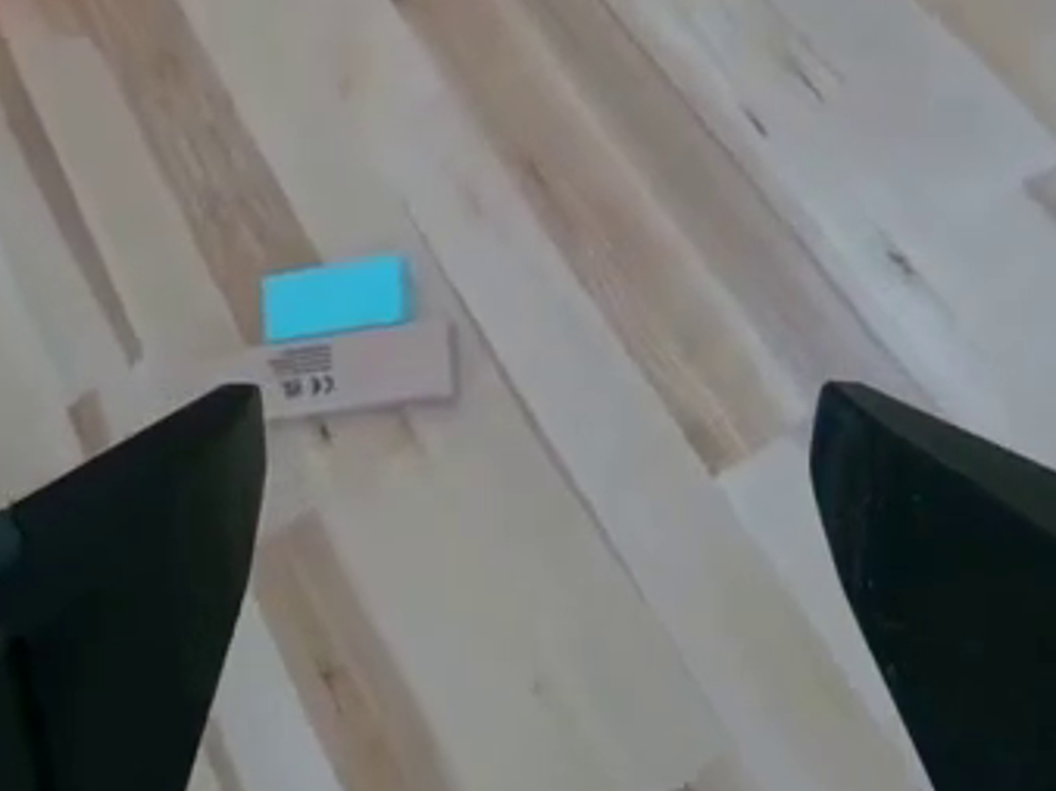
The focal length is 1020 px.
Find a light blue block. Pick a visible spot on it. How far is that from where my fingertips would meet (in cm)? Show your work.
Where the fingertips would meet: at (541, 430), depth ≈ 10.9 cm
Light blue block: at (332, 298), depth ≈ 42.3 cm
Forward = object depth − fingertip depth = 42.3 − 10.9 = 31.4 cm
Right of the fingertips ≈ -5.6 cm
Down from the fingertips ≈ -0.1 cm
Total distance = √(forward² + right² + down²) = √(31.4² + (-5.6)² + (-0.1)²) = 31.9 cm
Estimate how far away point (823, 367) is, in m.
0.373
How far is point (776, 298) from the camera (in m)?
0.386
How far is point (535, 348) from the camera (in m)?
0.406
